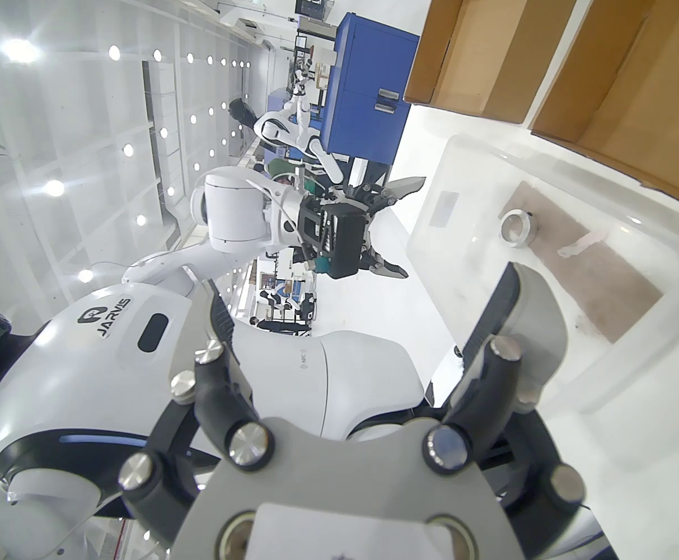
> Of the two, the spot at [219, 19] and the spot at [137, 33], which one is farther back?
The spot at [219, 19], I'd say.
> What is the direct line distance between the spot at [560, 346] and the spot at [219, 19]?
approx 8.03 m
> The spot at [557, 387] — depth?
The spot at [557, 387] sits about 0.28 m away.
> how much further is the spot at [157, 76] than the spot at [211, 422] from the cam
About 4.24 m further away.
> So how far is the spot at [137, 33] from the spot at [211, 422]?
approx 6.29 m
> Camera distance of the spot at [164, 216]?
About 5.50 m from the camera.
